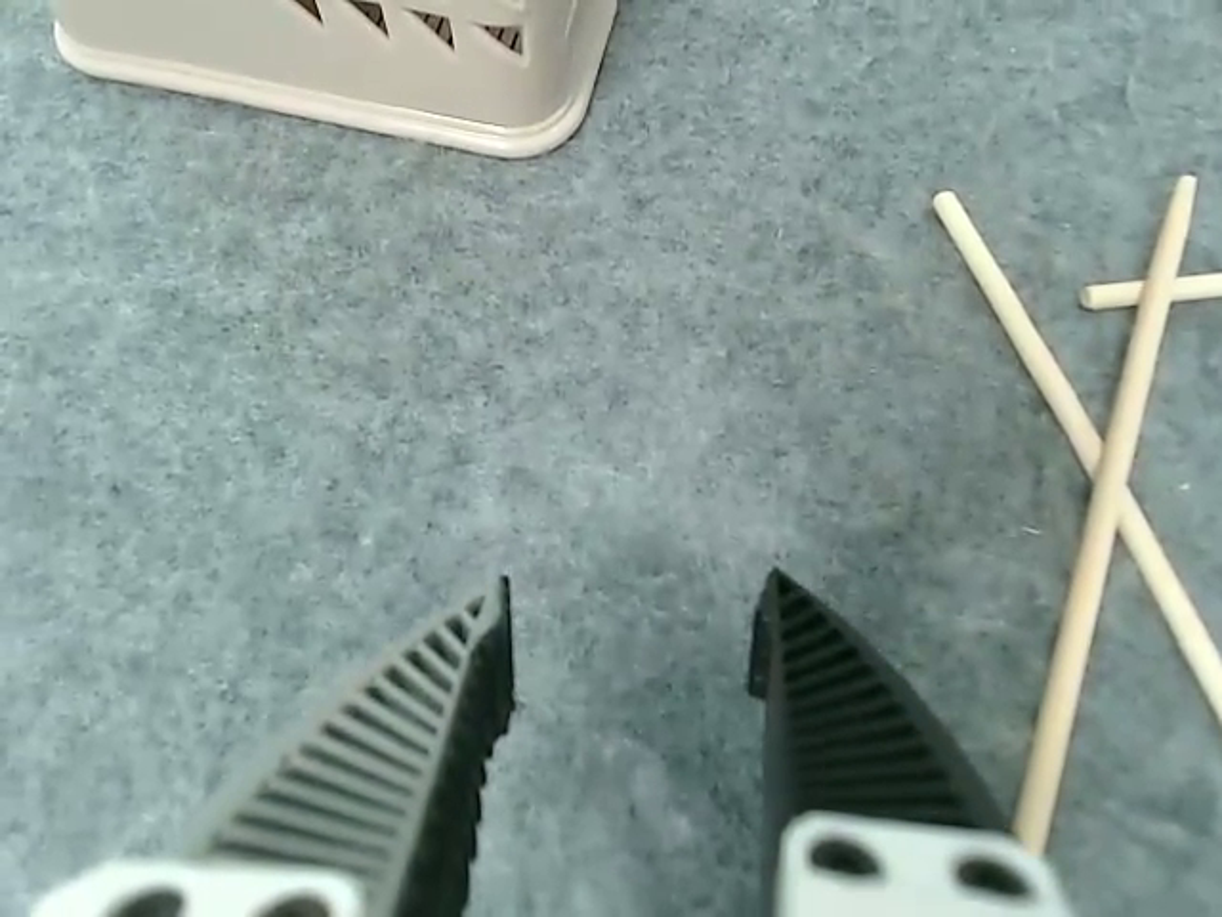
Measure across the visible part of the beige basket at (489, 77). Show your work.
True span ≈ 13.0 cm
Opposite edges: (113, 79), (594, 79)
Span in pixels = 594 − 113 = 481 px
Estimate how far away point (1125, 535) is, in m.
0.187
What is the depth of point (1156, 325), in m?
0.203
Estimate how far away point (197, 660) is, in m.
0.180
